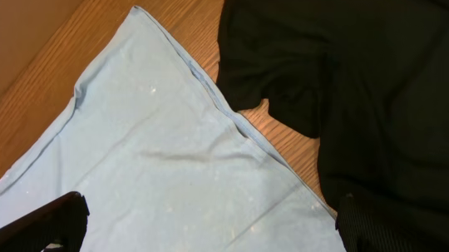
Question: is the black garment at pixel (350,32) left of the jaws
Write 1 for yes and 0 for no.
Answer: 0

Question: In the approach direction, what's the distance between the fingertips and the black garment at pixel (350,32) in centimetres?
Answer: Looking down the gripper's axis, the fingertips are behind the black garment at pixel (350,32) by 29.2 cm.

